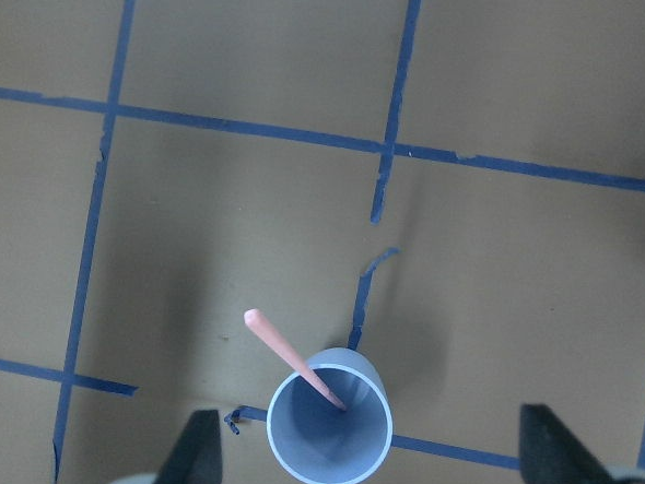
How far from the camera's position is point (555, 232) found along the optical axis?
1.323 ft

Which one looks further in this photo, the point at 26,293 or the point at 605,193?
the point at 26,293

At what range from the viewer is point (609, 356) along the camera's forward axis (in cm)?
40.1

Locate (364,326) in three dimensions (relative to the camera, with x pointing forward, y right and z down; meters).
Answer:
(0.420, 0.035, 0.069)

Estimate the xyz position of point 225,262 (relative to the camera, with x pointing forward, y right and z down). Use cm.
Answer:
(43.1, -8.2, 1.8)

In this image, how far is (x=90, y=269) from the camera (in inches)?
17.44

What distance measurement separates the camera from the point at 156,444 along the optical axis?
44.0cm

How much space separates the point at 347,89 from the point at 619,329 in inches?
11.46

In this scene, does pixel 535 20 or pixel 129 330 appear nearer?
pixel 535 20

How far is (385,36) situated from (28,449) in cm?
47.1

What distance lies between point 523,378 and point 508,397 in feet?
0.06

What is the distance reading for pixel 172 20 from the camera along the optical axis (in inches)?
16.97

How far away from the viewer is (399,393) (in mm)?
419

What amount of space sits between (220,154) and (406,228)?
16.8cm

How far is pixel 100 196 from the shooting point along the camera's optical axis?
441 mm

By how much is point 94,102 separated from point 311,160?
19.5 cm

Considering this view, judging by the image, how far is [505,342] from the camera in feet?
1.34

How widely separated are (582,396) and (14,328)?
0.48 meters

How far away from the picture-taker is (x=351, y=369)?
321 mm

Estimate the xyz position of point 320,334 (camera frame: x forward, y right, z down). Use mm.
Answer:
(424, -1, 77)

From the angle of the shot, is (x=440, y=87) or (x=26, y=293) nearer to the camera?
(x=440, y=87)
